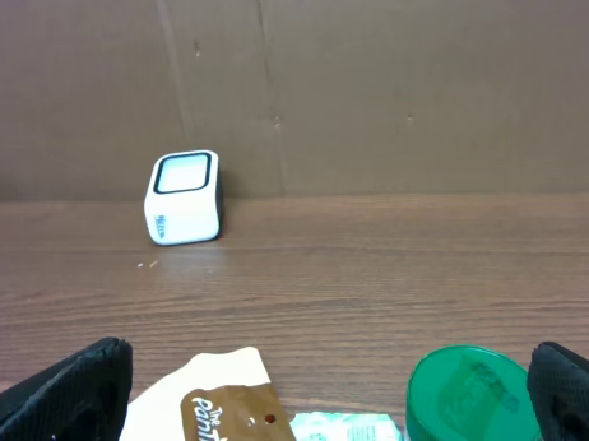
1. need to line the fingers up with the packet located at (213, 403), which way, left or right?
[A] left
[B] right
[A]
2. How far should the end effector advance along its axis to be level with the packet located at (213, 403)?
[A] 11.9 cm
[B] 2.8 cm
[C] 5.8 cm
[A]
